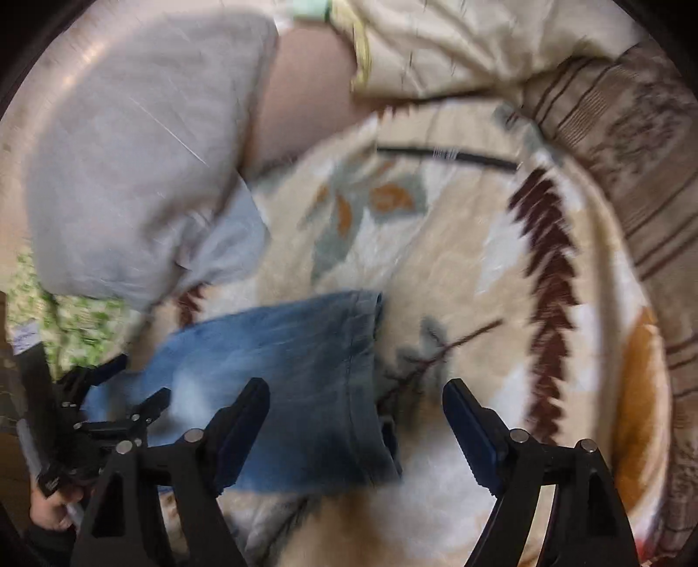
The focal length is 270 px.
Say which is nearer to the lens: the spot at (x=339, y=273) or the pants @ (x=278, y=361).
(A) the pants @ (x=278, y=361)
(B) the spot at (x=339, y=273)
A
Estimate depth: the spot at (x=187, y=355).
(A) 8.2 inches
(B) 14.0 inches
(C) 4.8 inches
A
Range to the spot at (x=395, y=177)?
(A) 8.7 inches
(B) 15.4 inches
A
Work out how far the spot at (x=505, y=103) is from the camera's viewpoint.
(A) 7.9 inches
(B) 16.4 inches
A
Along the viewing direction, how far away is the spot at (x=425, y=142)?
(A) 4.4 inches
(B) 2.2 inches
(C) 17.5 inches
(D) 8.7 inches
D
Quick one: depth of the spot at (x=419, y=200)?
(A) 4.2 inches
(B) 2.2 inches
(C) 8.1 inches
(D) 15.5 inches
C
